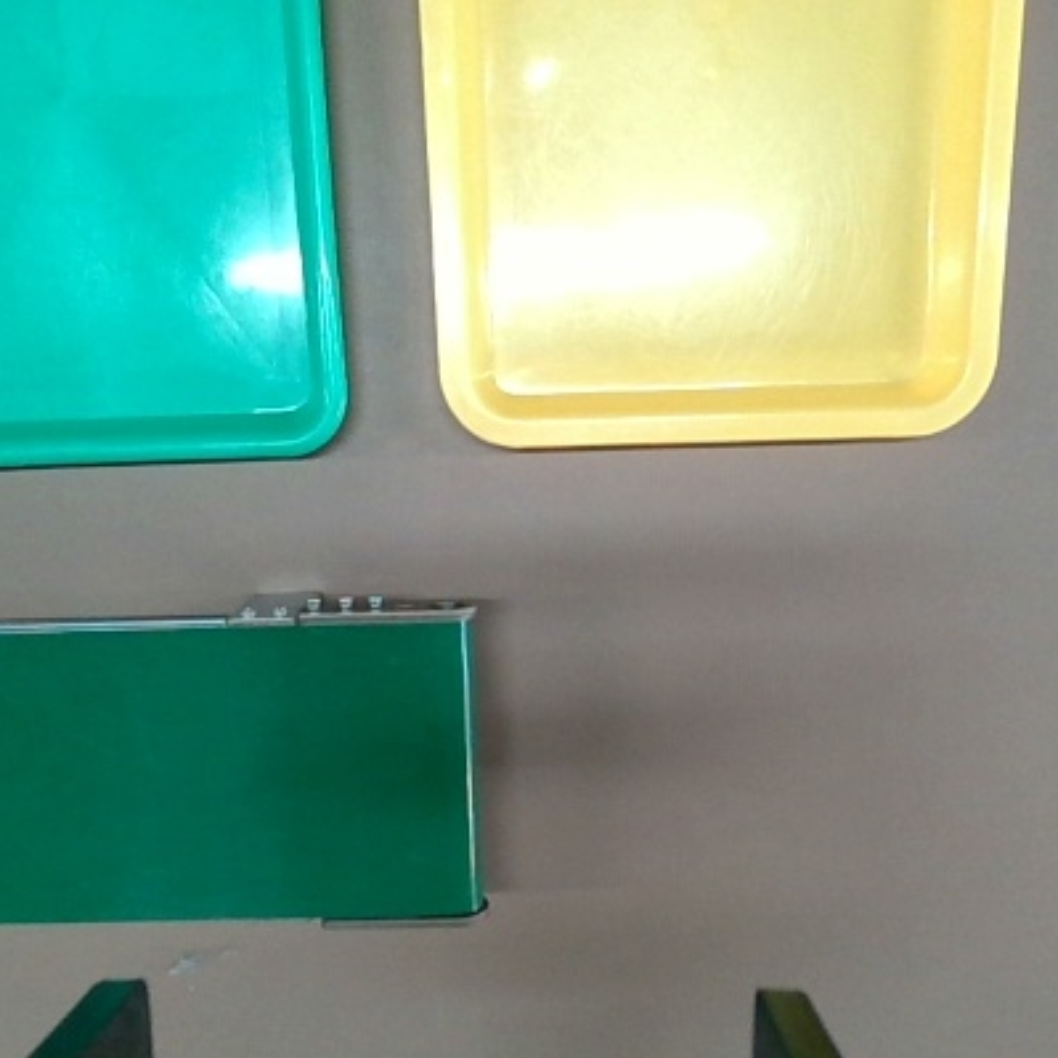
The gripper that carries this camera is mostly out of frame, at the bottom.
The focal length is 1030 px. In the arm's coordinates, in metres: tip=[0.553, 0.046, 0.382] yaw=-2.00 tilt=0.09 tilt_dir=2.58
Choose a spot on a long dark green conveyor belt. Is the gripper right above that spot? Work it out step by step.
Long dark green conveyor belt: pixel (72, 770)
Where the gripper would land: (510, 601)
Error right in the image ≈ -0.210 m
Error up in the image ≈ -0.068 m
Image right, in the arm's axes = (cos(yaw), sin(yaw)) = (cos(-2.00), sin(-2.00)) = (-0.416, -0.909)
Image up, in the arm's axes = (-sin(yaw), cos(yaw)) = (0.909, -0.416)
Move = error right × image right + error up × image up = -0.210 × (-0.416, -0.909) + (-0.068) × (0.909, -0.416) = (0.026, 0.219) m
Goal = tip + move = (0.553, 0.046) + (0.026, 0.219) = (0.579, 0.265) m
Length of the move = √(0.026² + 0.219²) = 0.221 m
Lined up (within 0.02 m)? 0.221 ≥ 0.02, so no
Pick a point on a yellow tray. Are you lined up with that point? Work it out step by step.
Yellow tray: pixel (722, 213)
Where the gripper would land: (510, 601)
Error right in the image ≈ 0.105 m
Error up in the image ≈ 0.190 m
Image right, in the arm's axes = (cos(yaw), sin(yaw)) = (cos(-2.00), sin(-2.00)) = (-0.416, -0.909)
Image up, in the arm's axes = (-sin(yaw), cos(yaw)) = (0.909, -0.416)
Move = error right × image right + error up × image up = 0.105 × (-0.416, -0.909) + 0.190 × (0.909, -0.416) = (0.129, -0.174) m
Goal = tip + move = (0.553, 0.046) + (0.129, -0.174) = (0.682, -0.128) m
Length of the move = √(0.129² + (-0.174)²) = 0.217 m
Lined up (within 0.02 m)? 0.217 ≥ 0.02, so no
